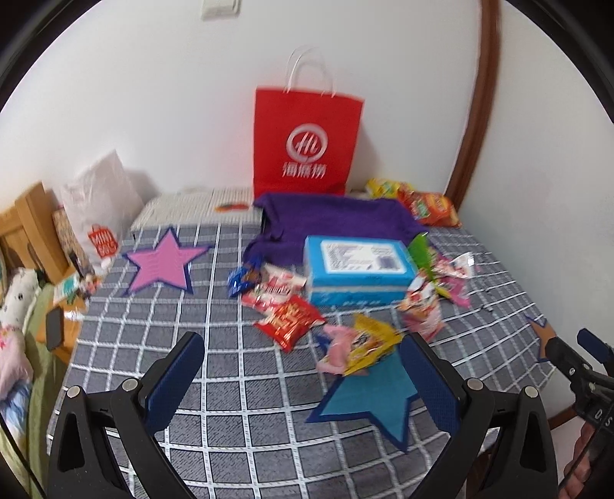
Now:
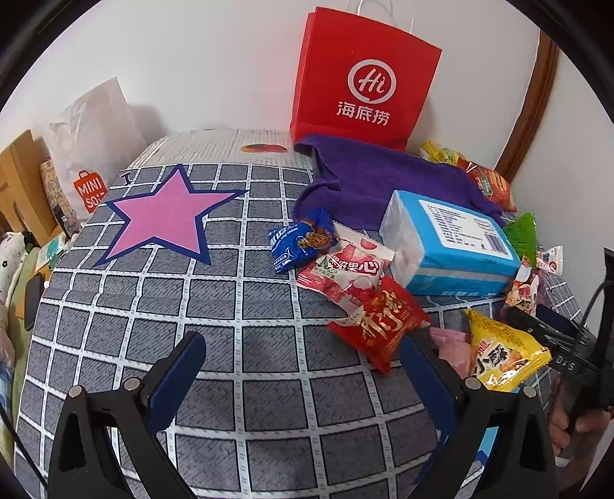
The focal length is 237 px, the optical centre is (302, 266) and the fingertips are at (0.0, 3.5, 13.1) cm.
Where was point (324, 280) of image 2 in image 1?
[256, 299]
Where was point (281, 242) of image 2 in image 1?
[233, 279]
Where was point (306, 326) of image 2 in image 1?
[244, 326]
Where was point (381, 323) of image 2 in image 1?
[284, 321]
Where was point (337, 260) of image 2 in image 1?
[266, 287]
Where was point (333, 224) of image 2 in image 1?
[265, 265]
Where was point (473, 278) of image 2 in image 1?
[365, 291]
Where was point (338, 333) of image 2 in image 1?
[260, 328]
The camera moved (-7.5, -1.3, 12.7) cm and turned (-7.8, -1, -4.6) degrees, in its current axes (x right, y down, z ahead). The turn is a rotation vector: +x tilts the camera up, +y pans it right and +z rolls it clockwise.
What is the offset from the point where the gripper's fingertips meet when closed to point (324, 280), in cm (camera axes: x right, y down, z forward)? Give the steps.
Match in image 1: (256, 299)
Lens distortion: small
Corrected for the turn = (256, 299) rotated by (7.8, 1, 4.6) degrees = (259, 263)
Disparity in x = 259 - 324 = -65 px
Pixels from centre = 259 - 302 = -43 px
Depth = (focal length × move right - pixels from centre × move ahead) / disparity = (237 × (-7.5) - (-43) × 12.7) / (-65) = (-1777.5 - (-546.1)) / (-65) = -1231.4 / (-65) = 18.9 cm
Right of the camera = (x - centre x) × depth / focal length = (324 - 302) × 18.9 / 237 = 1.8 cm
Down from the camera = (y - centre y) × depth / focal length = (280 - 266) × 18.9 / 237 = 1.1 cm
Offset = (right, down, depth) - fingertips = (1.8, 1.1, 18.9) - (0.0, 3.5, 13.1) = (1.8, -2.4, 5.8) cm
Between the fingers? no
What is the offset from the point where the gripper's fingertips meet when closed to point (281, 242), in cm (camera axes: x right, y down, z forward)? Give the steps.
Match in image 1: (233, 279)
Lens distortion: too large to triangulate
Depth by eye ≈ 19.5 cm
Right of the camera = (x - centre x) × depth / focal length = (281 - 302) × 19.5 / 237 = -1.7 cm
Down from the camera = (y - centre y) × depth / focal length = (242 - 266) × 19.5 / 237 = -2.0 cm
Offset = (right, down, depth) - fingertips = (-1.7, -2.0, 19.5) - (0.0, 3.5, 13.1) = (-1.7, -5.5, 6.4) cm
Between the fingers? no
